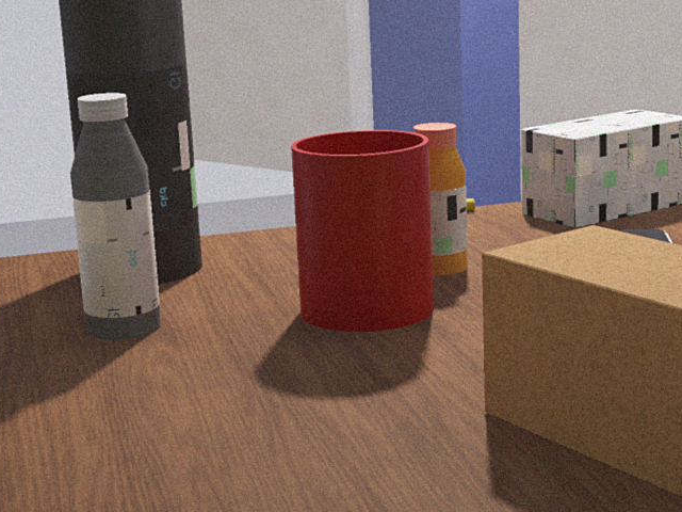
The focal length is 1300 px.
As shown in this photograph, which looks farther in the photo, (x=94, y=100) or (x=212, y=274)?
(x=212, y=274)

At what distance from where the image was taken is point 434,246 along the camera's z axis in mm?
929

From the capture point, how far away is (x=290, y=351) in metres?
0.791

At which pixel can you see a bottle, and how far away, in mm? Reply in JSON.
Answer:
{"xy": [113, 224], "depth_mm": 808}

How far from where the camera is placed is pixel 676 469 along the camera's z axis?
0.578 m

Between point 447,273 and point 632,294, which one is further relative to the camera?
point 447,273

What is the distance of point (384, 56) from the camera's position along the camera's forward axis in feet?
8.805

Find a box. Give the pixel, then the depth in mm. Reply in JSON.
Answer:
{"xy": [606, 166], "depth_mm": 1050}

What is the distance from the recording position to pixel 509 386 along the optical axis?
0.662m

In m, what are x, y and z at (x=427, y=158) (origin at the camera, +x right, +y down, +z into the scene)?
(0.055, -0.062, 0.824)

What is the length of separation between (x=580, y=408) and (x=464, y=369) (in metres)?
0.133

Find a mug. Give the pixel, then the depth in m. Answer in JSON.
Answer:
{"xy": [363, 229], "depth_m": 0.803}

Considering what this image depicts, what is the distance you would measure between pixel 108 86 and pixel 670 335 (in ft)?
1.587

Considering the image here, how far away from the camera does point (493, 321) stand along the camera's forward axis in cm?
66.2

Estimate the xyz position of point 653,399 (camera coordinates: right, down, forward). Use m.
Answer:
(0.140, 0.064, 0.581)

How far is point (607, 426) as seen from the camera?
608 millimetres

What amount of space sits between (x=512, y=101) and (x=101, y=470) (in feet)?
5.655

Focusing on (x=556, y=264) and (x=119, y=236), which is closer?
(x=556, y=264)

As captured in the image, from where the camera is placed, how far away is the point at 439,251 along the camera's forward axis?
930mm
